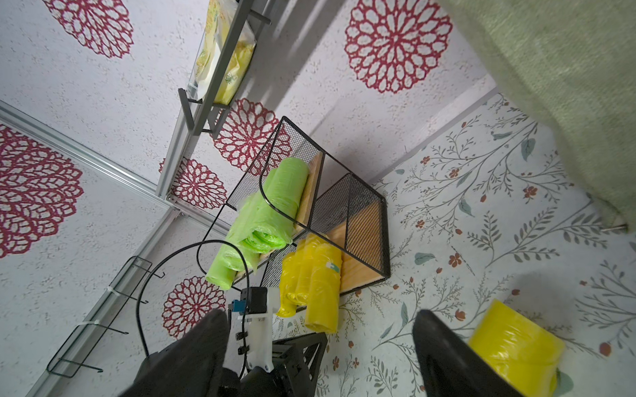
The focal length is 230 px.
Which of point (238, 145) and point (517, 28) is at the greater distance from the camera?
point (238, 145)
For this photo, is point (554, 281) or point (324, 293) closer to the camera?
point (554, 281)
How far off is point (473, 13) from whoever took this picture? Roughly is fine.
5 inches
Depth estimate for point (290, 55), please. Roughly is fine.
17 inches
